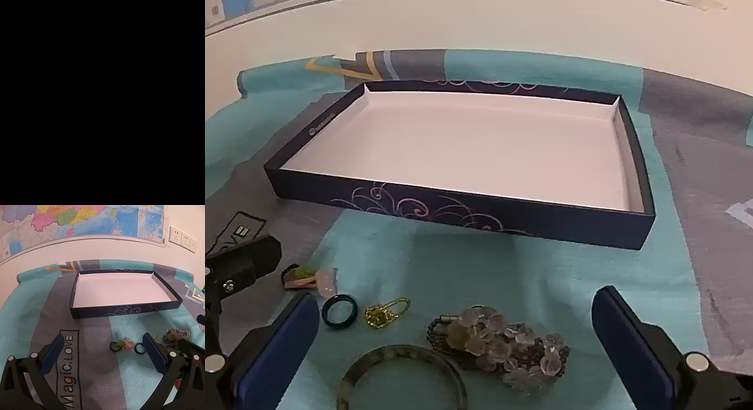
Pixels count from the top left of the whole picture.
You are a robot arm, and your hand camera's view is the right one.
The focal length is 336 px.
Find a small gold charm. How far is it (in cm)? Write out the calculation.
Location: (389, 313)
Edge pixels: (364, 320), (409, 307)
Span in the image = sqrt((409 - 364)**2 + (320 - 307)**2) = 47 px
True span ~ 2.6 cm
Distance from the camera = focal length * true span / span in the image = 336 * 2.6 / 47 = 18.6 cm
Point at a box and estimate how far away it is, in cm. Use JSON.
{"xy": [452, 208], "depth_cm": 21.5}
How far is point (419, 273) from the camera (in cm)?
19.9
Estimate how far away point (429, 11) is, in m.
0.396
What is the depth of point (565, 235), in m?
0.203
